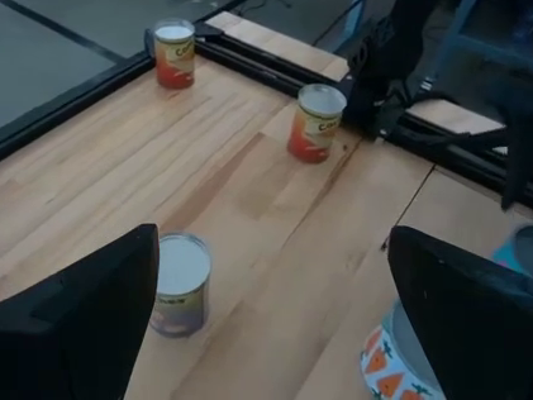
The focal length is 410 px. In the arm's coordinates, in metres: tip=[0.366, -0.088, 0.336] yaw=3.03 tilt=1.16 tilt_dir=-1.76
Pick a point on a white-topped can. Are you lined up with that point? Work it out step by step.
White-topped can: at (185, 262)
Spot straight below the gripper: below the picture
Gap right in the picture ≈ -0.027 m
Gap up in the picture ≈ 0.154 m
Picture right, in the arm's axes = (cos(yaw), sin(yaw)) = (cos(3.03), sin(3.03)) = (-0.994, 0.111)
Picture up, in the arm's axes = (-sin(yaw), cos(yaw)) = (-0.111, -0.994)
Move = gap right × picture right + gap up × picture up = -0.027 × (-0.994, 0.111) + 0.154 × (-0.111, -0.994) = (0.010, -0.156) m
Target = tip + move = (0.366, -0.088) + (0.010, -0.156) = (0.376, -0.244) m
Length of the move = √(0.010² + (-0.156)²) = 0.156 m
Lined up (within 0.02 m)? 0.156 ≥ 0.02, so no
